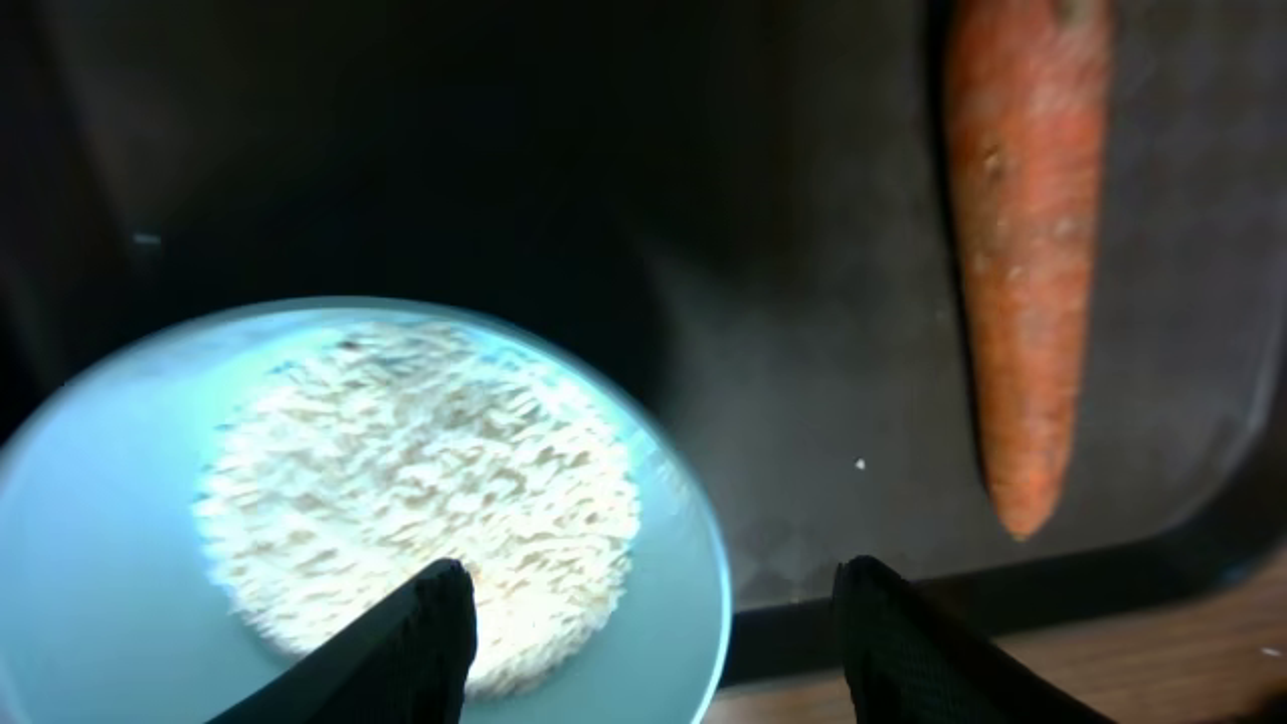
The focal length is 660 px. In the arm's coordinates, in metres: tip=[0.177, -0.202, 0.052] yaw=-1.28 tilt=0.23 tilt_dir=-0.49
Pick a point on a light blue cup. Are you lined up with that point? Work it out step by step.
Light blue cup: at (127, 646)
Where the gripper would land: (606, 448)
Error right in the image ~ -0.093 m
Error up in the image ~ -0.027 m
Image right, in the arm's axes = (cos(yaw), sin(yaw)) = (cos(-1.28), sin(-1.28)) = (0.287, -0.958)
Image up, in the arm's axes = (-sin(yaw), cos(yaw)) = (0.958, 0.287)
Move = error right * image right + error up * image up = -0.093 * (0.287, -0.958) + (-0.027) * (0.958, 0.287) = (-0.053, 0.081) m
Target = tip + move = (0.177, -0.202) + (-0.053, 0.081) = (0.124, -0.121) m
Distance to move = sqrt((-0.053)**2 + 0.081**2) = 0.097 m
Lined up (within 0.02 m)? 0.097 >= 0.02, so no
